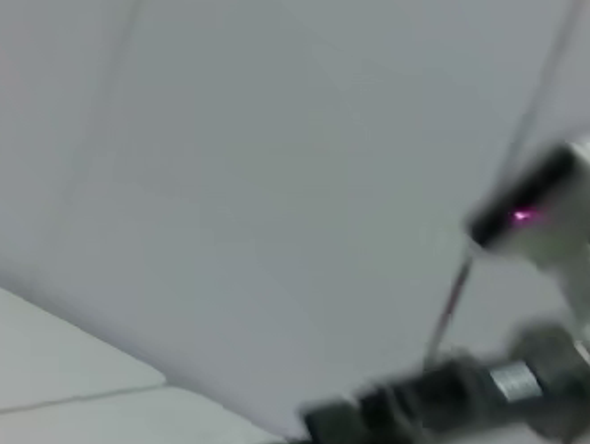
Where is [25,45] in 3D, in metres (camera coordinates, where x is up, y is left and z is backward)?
(0.168, 0.254, -1.013)

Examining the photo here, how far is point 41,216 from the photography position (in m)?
1.00

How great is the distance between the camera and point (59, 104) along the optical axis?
39.38 inches

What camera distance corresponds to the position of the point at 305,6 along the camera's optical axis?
92.4cm

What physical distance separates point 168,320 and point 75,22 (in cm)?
29.0

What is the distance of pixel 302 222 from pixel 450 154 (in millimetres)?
134

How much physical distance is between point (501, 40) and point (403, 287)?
209 millimetres

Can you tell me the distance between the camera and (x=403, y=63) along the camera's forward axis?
2.939 ft

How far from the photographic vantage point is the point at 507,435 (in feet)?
2.80

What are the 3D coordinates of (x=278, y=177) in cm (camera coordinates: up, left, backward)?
(3.8, 1.4, -92.9)

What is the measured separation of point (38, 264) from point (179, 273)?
147mm

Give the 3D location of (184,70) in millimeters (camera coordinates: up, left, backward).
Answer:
(135, 98, -959)

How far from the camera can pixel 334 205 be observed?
0.91 m

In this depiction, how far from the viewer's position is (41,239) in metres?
1.00

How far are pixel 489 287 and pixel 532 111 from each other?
0.14 m

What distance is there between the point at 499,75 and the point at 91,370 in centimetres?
39.9

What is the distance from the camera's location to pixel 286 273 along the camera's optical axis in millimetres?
925

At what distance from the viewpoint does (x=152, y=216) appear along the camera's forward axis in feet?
3.17
